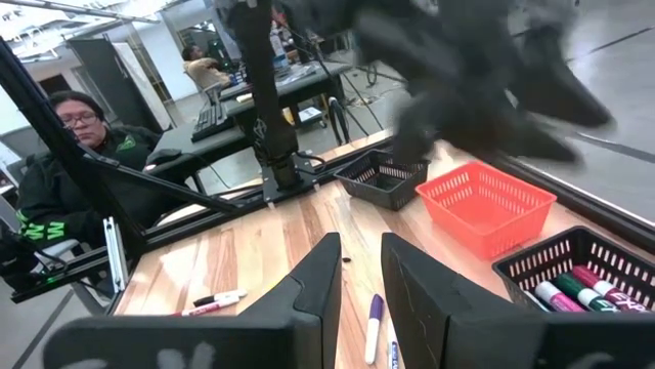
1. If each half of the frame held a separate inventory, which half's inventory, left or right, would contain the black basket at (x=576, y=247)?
Right
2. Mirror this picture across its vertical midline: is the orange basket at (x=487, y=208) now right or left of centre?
Left
